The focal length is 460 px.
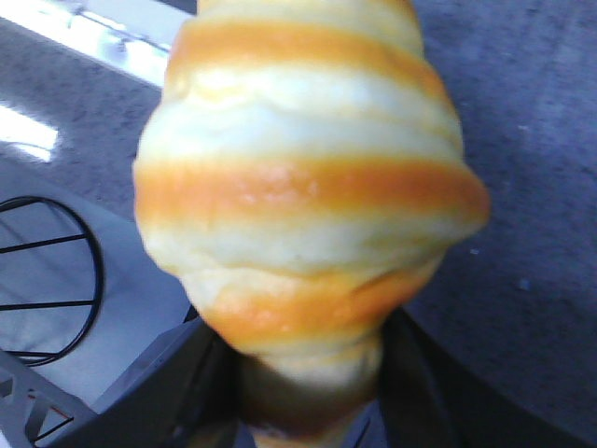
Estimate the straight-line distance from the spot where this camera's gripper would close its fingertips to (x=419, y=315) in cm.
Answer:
12.2

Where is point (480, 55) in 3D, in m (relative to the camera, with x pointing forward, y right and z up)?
(0.223, 0.089, 0.076)

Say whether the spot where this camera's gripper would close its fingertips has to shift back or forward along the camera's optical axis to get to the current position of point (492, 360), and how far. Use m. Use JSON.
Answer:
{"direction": "forward", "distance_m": 0.097}

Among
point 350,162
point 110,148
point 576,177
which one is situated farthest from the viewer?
point 110,148

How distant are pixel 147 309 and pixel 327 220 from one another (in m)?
1.216

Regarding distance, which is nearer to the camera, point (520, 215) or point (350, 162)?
point (350, 162)

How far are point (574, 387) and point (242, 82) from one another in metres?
0.209

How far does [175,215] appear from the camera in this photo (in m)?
0.077

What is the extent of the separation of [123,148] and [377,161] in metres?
0.226

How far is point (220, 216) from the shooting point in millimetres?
72

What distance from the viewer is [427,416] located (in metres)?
0.072

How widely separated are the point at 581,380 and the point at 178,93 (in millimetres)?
213

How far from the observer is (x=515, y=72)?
0.219 m

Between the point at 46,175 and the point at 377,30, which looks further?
the point at 46,175

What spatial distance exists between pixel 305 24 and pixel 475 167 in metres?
0.166

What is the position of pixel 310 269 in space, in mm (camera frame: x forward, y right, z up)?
(74, 2, -9)

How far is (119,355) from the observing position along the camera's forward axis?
1209 millimetres

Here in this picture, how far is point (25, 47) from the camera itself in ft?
0.944

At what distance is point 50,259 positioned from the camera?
1257 mm

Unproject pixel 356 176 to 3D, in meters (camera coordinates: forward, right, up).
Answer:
(0.072, 0.010, 0.006)

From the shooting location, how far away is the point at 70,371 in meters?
1.238

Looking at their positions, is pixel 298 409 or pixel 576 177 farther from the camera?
pixel 576 177

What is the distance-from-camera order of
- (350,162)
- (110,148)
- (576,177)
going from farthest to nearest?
(110,148) → (576,177) → (350,162)

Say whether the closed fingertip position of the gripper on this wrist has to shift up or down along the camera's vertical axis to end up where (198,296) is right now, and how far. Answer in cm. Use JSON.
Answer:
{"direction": "up", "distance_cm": 1.7}

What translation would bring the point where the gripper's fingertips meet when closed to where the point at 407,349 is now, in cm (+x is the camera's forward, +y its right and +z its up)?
(-2.8, 1.8, 0.6)

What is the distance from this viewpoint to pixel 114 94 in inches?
10.65

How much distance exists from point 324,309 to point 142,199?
0.038m
